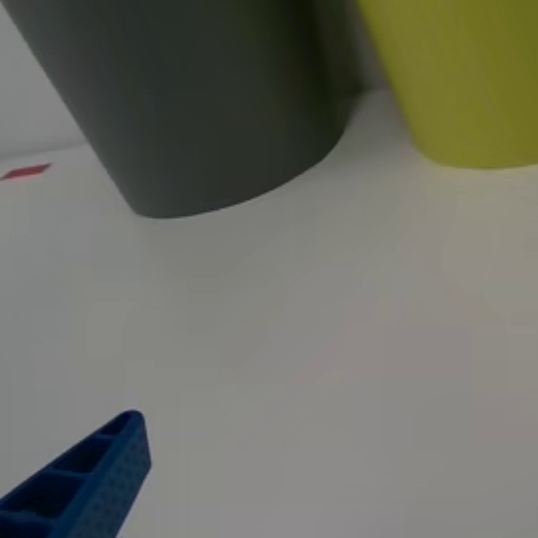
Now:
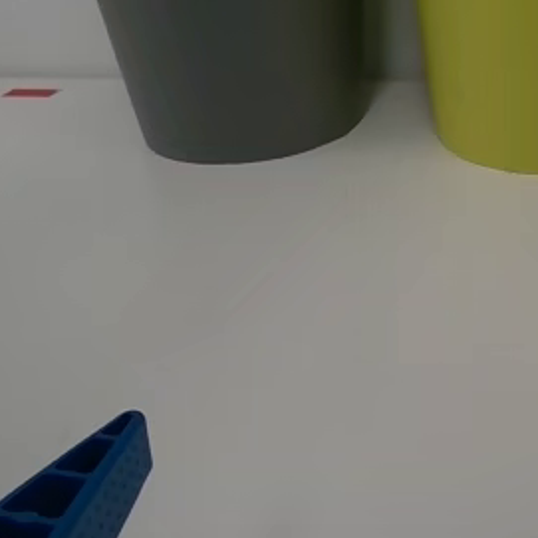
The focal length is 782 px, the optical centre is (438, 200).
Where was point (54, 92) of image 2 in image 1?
[46, 167]
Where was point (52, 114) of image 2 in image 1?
[43, 189]
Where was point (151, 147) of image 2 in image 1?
[134, 209]
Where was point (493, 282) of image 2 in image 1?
[470, 294]
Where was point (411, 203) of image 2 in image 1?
[388, 220]
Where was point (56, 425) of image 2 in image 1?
hidden
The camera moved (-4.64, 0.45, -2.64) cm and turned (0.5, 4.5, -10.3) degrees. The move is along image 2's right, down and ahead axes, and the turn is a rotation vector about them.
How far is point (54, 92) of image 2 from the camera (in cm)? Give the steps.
Match in image 1: (46, 167)
Lens distortion: small
Without the rotation = (46, 167) rotated by (-0.5, -4.5, 10.3) degrees = (-21, 94)
Shift in x = -21 - 54 = -75 px
Pixels from centre = -21 - 438 = -459 px
Depth = (focal length * move right - pixels from centre * move ahead) / shift = (782 * (-4.64) - (-459) * (-2.64)) / (-75) = (-3628.48 - 1211.76) / (-75) = -4840.24 / (-75) = 64.5 cm
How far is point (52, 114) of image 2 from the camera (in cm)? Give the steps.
Match in image 1: (43, 189)
Lens distortion: small
Without the rotation = (43, 189) rotated by (-0.5, -4.5, 10.3) degrees = (-29, 116)
Shift in x = -29 - 52 = -81 px
Pixels from centre = -29 - 438 = -467 px
Depth = (focal length * move right - pixels from centre * move ahead) / shift = (782 * (-4.64) - (-467) * (-2.64)) / (-81) = (-3628.48 - 1232.88) / (-81) = -4861.36 / (-81) = 60.0 cm
